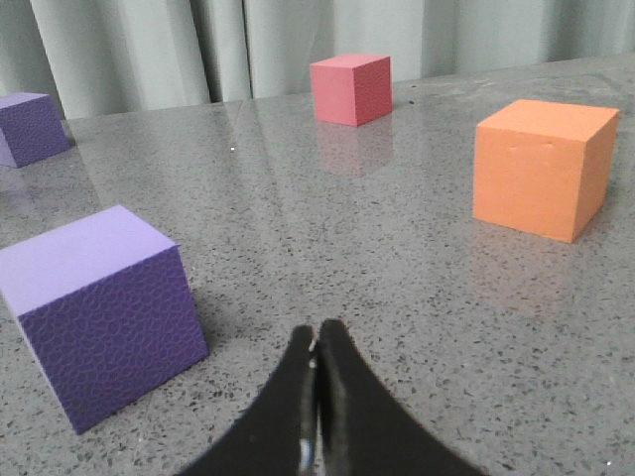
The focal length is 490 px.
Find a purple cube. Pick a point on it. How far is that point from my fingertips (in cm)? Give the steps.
Where the fingertips would meet: pixel (327, 360), depth ≈ 11.7 cm
Purple cube: pixel (95, 290), depth ≈ 18.2 cm
Ahead = object depth - fingertip depth = 18.2 - 11.7 = 6.5 cm
Right of the fingertips ≈ -8.4 cm
Down from the fingertips ≈ -0.8 cm
Straight-line distance = √(ahead² + right² + down²) = √(6.5² + (-8.4)² + (-0.8)²) = 10.7 cm
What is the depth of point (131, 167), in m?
0.470
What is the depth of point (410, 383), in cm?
20.1
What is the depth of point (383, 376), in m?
0.206
